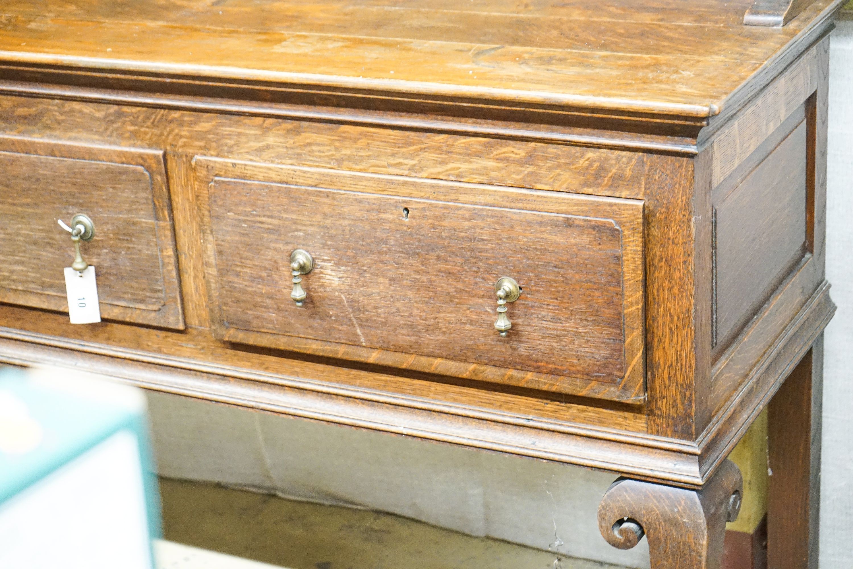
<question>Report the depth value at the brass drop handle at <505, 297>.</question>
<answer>About 1.48 m.</answer>
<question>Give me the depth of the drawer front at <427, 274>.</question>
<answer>About 1.52 m.</answer>
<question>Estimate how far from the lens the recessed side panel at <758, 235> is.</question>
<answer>About 1.61 m.</answer>
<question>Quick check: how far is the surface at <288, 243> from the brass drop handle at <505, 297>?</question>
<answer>About 0.24 m.</answer>
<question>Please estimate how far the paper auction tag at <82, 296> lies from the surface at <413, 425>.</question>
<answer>About 0.40 m.</answer>
